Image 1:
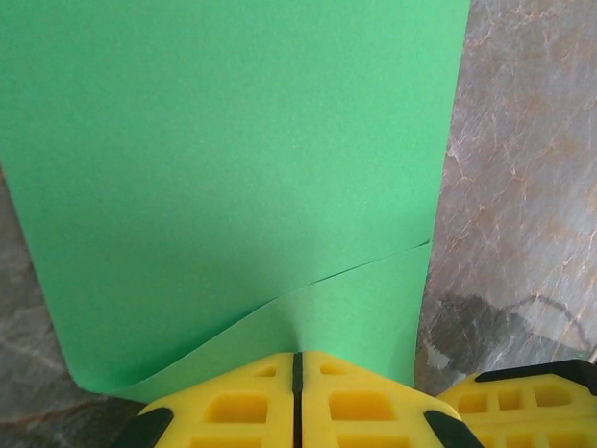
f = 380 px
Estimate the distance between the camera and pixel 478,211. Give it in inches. 5.5 inches
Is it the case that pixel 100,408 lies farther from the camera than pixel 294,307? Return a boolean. false
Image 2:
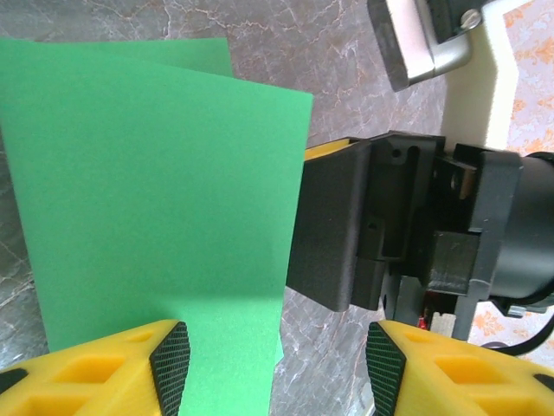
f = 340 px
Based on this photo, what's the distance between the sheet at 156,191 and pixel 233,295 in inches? 1.4 inches
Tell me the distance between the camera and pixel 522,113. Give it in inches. 20.6 inches
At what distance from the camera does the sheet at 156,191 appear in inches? 3.3 inches
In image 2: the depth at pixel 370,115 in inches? 10.7 inches
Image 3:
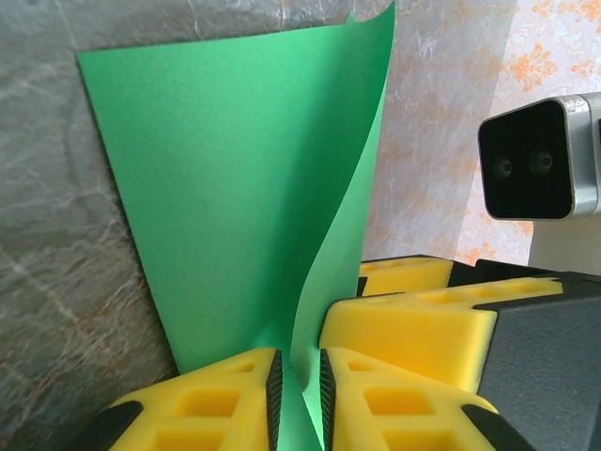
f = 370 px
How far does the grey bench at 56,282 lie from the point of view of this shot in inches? 2.2 inches
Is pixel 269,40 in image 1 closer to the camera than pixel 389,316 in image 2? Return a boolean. true
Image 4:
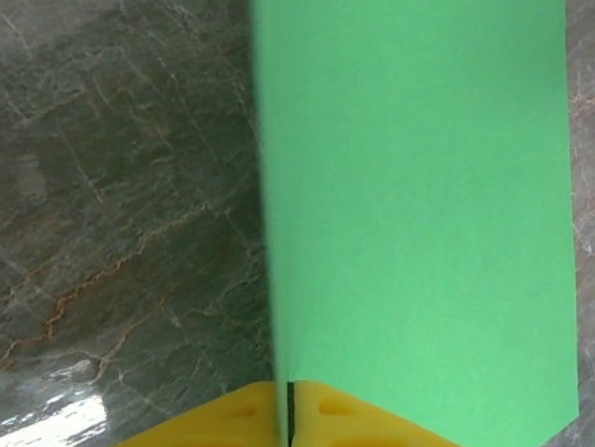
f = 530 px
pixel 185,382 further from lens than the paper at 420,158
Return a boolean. false
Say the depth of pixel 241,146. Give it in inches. 4.6 inches
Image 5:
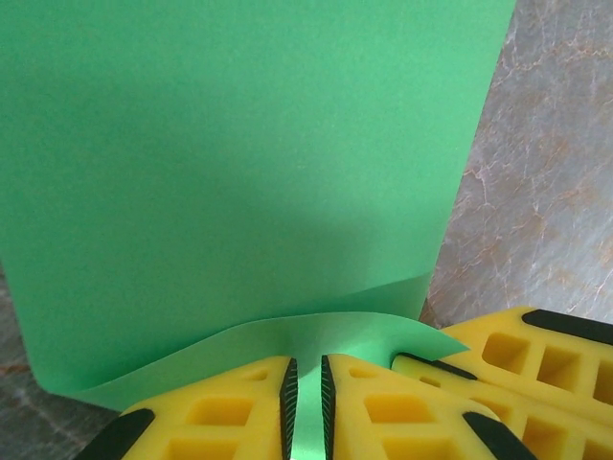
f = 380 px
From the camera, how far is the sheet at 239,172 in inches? 2.6 inches
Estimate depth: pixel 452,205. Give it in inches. 4.2 inches
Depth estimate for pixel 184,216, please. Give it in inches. 2.5 inches
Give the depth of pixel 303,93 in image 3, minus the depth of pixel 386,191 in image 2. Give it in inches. -0.9 inches
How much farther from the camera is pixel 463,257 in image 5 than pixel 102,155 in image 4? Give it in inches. 0.9 inches
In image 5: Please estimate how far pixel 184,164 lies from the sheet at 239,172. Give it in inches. 0.4 inches
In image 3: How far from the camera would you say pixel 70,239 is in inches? 2.2 inches
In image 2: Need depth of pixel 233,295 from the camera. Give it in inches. 3.8 inches
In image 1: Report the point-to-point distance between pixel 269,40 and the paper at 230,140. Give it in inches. 0.8 inches
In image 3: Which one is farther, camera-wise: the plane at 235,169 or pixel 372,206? pixel 372,206
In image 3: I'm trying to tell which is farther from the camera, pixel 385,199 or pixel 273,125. pixel 385,199
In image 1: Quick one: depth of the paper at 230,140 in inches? 2.8 inches
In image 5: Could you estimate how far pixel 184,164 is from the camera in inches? 2.4 inches
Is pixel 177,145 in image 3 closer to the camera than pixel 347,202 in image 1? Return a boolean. true
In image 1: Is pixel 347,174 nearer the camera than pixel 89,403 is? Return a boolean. false
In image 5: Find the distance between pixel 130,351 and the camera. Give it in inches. 2.6 inches
